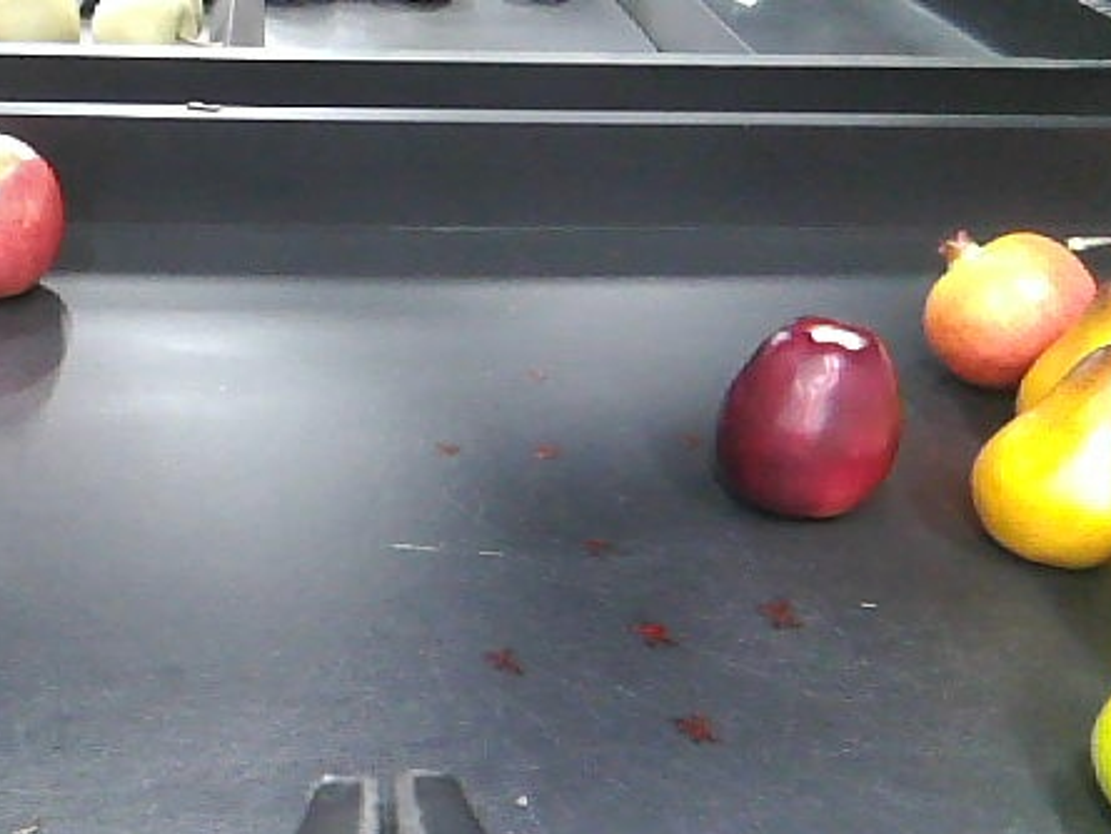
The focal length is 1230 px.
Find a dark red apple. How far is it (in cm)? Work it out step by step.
Location: (810, 423)
Opposite edges: (787, 516), (835, 322)
Size in the image = sqrt((835 - 787)^2 + (516 - 322)^2) = 200 px
Physical size: about 8.6 cm
Depth = focal length * physical size / size in the image = 1230 * 8.6 / 200 = 52.9 cm
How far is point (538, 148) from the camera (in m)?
0.810
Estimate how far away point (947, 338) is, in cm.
65.3
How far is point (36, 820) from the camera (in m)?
0.409
